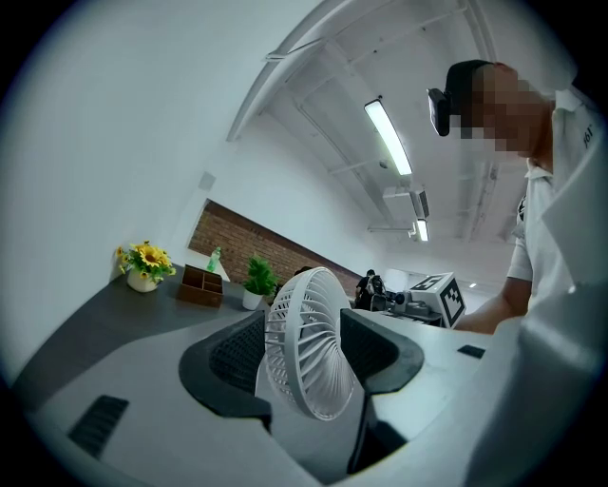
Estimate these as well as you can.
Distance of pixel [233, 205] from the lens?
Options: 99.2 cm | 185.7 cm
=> 185.7 cm
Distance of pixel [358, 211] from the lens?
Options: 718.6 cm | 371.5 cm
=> 371.5 cm
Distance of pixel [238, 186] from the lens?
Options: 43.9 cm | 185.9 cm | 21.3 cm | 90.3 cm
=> 185.9 cm
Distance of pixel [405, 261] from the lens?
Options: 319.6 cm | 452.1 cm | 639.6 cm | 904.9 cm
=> 452.1 cm
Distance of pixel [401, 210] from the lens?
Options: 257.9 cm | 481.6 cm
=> 257.9 cm
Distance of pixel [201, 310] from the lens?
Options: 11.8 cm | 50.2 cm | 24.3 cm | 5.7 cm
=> 50.2 cm
